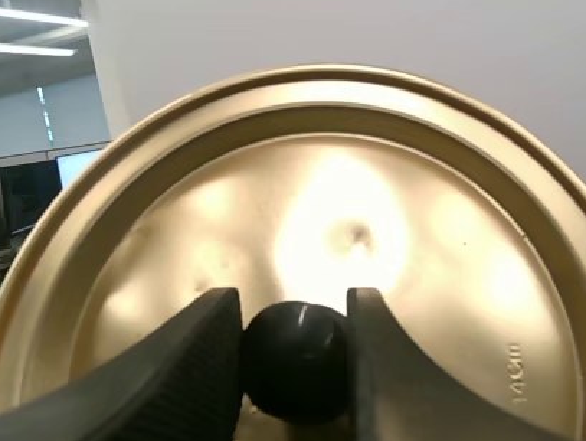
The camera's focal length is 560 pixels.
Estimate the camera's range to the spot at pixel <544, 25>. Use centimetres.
That's 55.6 cm.
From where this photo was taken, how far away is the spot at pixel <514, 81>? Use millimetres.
About 582 mm from the camera.
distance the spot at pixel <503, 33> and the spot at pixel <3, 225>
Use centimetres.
Looks like 252.5 cm.
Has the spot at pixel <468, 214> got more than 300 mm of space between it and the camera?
No.
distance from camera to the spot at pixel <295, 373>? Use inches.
Around 4.7 in.
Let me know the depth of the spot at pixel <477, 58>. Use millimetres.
I'd estimate 591 mm.
